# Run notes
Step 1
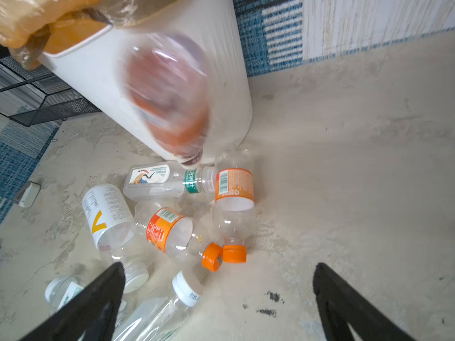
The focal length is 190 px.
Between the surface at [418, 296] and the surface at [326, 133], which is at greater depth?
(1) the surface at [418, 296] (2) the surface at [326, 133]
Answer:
(2) the surface at [326, 133]
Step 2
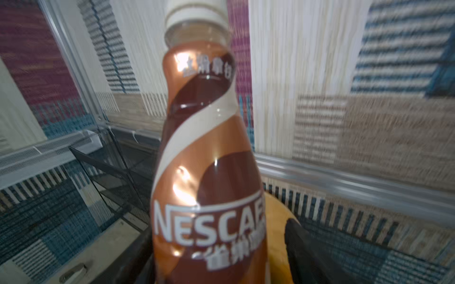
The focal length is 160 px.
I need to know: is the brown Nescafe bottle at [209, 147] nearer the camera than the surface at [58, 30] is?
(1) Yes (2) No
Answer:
(1) Yes
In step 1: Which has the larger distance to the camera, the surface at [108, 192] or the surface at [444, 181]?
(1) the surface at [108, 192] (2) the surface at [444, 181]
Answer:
(1) the surface at [108, 192]
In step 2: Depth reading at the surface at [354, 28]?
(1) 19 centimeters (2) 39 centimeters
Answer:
(1) 19 centimeters
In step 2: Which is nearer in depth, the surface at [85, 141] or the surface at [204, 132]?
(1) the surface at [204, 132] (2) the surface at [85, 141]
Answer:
(1) the surface at [204, 132]
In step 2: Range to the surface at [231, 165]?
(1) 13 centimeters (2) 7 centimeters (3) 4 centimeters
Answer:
(2) 7 centimeters
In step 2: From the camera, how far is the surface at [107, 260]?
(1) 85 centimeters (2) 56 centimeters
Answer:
(2) 56 centimeters
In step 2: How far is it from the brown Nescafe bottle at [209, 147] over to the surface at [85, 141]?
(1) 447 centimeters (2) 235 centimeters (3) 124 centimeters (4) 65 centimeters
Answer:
(4) 65 centimeters
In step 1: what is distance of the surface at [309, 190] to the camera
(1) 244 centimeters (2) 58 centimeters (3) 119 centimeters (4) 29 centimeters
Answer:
(4) 29 centimeters
